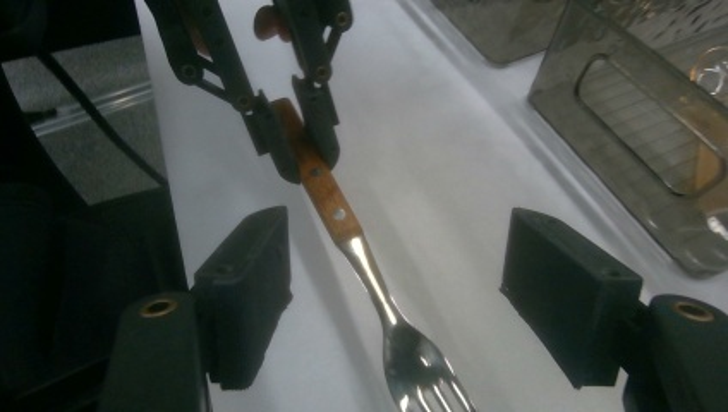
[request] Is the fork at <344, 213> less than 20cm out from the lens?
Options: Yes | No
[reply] Yes
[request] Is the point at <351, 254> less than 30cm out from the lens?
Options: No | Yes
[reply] Yes
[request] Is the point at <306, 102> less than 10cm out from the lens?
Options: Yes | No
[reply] No
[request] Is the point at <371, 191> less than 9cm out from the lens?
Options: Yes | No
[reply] No
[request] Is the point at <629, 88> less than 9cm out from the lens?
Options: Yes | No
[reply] No
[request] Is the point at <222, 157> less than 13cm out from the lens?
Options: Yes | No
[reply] No
